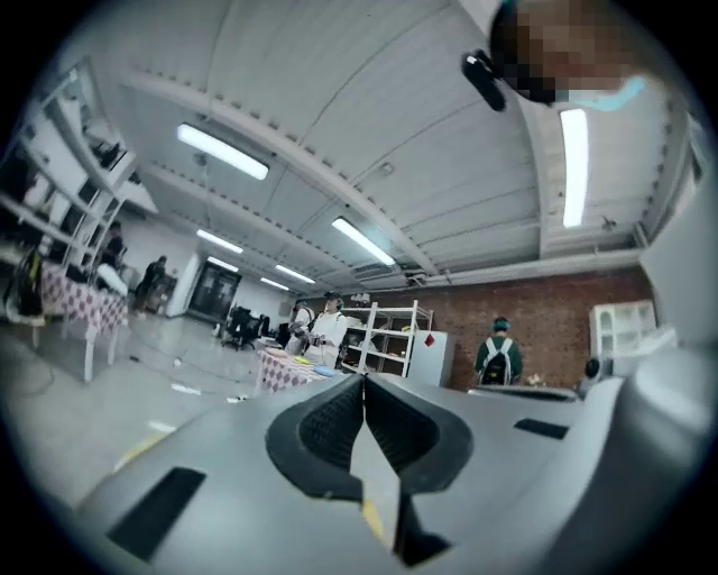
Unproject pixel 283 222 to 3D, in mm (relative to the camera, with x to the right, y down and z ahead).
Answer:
(-1551, -1332, 3017)

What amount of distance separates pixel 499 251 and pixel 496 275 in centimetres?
42.1

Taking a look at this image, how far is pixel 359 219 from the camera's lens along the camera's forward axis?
2.527 meters

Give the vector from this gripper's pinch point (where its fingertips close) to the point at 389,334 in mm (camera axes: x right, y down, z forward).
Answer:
(518, 776, 3015)

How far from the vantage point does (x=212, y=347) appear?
3.015 m

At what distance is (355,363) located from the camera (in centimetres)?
371.8

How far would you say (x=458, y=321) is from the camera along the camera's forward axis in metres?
2.720

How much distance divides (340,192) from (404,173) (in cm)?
77.1

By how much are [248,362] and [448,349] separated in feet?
13.101

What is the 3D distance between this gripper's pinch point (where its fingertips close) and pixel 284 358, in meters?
1.712

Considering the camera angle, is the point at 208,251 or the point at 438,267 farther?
the point at 208,251

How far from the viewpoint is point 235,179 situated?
200.3 centimetres

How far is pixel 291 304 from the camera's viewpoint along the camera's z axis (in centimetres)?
608.5

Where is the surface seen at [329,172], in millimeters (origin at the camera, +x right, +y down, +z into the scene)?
(-383, -1379, 1716)

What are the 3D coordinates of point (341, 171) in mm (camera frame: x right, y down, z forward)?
(-243, -1411, 1747)

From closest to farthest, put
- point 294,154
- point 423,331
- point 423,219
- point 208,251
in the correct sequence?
point 294,154, point 423,219, point 423,331, point 208,251

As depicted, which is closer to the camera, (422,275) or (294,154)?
(294,154)

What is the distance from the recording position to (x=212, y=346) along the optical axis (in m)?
3.112

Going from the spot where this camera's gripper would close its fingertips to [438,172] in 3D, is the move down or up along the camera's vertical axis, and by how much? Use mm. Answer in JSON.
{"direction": "up", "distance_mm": 1299}

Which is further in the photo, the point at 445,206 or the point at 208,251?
the point at 208,251

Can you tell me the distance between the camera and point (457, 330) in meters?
2.675

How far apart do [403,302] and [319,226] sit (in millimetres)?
2404

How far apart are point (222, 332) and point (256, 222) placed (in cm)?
362.6

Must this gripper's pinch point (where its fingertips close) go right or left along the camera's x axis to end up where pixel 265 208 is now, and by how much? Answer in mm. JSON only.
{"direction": "left", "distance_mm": 1772}

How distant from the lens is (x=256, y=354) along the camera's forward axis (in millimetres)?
3976

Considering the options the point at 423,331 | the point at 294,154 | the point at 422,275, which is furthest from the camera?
the point at 422,275

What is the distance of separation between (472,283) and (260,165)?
3553 mm
